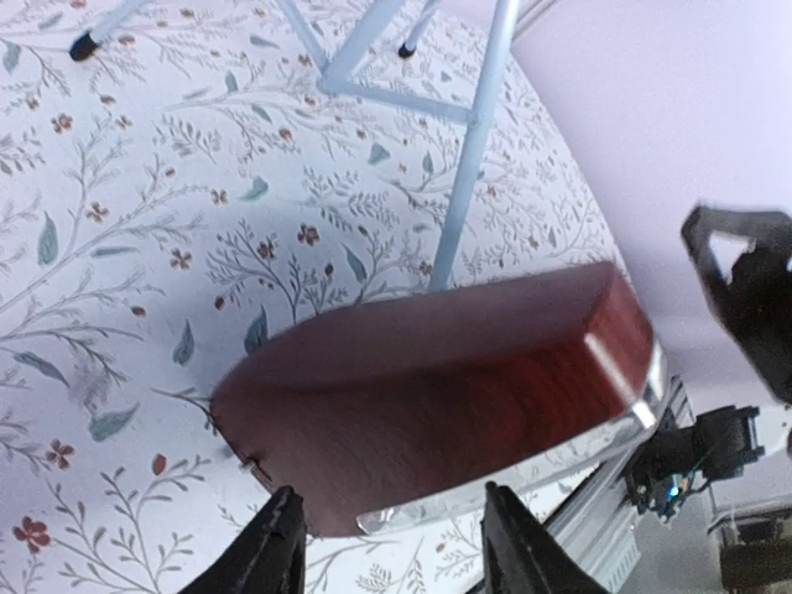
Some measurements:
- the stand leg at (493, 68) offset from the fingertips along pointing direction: 0.182 meters
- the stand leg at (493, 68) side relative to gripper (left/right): right
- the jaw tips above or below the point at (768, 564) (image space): above
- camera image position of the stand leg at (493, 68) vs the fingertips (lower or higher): higher
